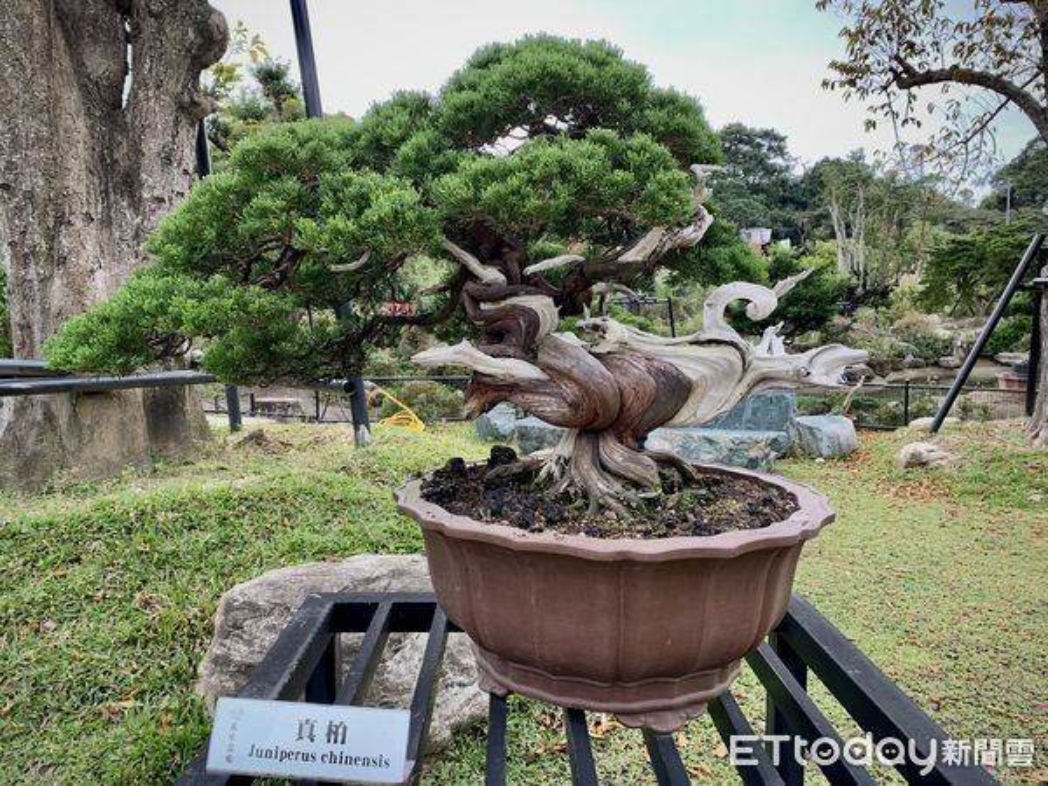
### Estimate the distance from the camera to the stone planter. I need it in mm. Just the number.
781

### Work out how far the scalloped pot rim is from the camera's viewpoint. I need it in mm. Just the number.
757

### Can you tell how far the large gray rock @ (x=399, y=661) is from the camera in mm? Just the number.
1439

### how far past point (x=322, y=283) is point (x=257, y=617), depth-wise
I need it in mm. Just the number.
305

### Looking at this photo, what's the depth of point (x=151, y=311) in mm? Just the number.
953

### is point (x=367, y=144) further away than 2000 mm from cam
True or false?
False.

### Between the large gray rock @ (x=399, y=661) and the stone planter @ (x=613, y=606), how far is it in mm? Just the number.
776

